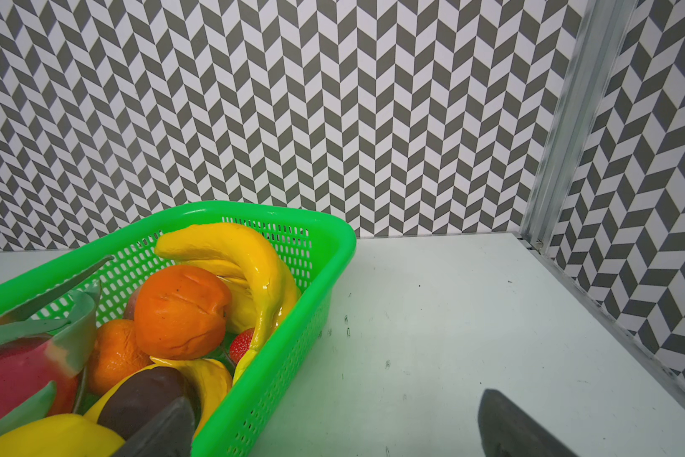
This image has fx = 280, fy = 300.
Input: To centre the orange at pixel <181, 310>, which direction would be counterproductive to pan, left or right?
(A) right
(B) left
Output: (A) right
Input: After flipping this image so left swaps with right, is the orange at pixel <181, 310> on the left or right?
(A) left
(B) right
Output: (B) right
